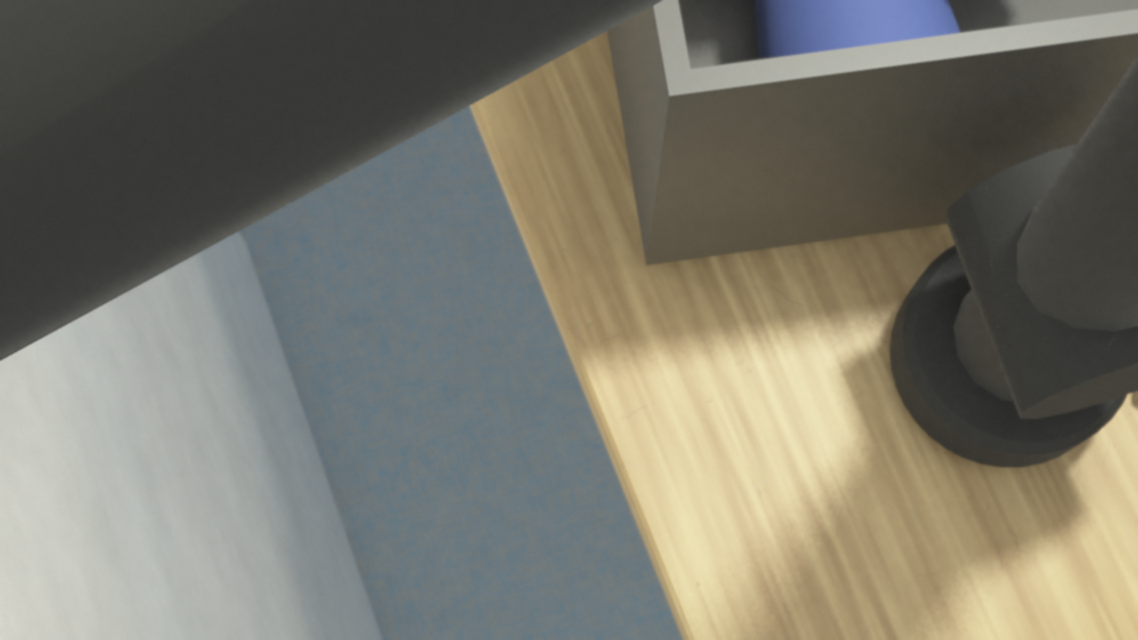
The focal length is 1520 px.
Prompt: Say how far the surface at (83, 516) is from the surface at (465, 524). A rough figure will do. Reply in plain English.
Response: About 100 cm apart.

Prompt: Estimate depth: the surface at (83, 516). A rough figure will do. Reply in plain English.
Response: 55 cm or so.

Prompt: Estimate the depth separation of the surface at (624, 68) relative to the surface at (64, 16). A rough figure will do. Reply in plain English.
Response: Estimated 45 cm.

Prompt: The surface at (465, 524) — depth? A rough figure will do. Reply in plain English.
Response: Around 154 cm.

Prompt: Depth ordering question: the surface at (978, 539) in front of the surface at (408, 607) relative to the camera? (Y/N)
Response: Y.

